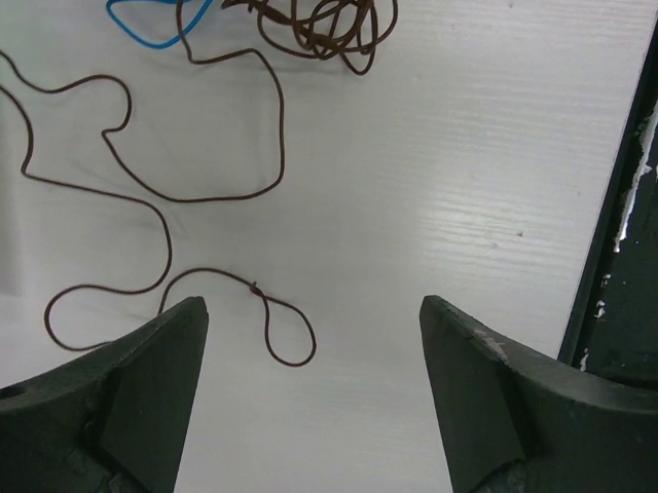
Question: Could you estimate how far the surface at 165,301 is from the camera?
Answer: 23.6 cm

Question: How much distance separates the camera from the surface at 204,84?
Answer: 20.5 cm

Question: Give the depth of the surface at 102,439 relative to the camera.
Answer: 7.5 cm

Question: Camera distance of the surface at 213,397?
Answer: 25.1 cm

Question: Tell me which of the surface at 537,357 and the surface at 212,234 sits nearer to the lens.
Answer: the surface at 537,357

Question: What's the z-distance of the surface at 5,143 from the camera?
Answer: 22.0 cm

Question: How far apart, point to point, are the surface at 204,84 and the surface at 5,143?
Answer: 11.0 cm

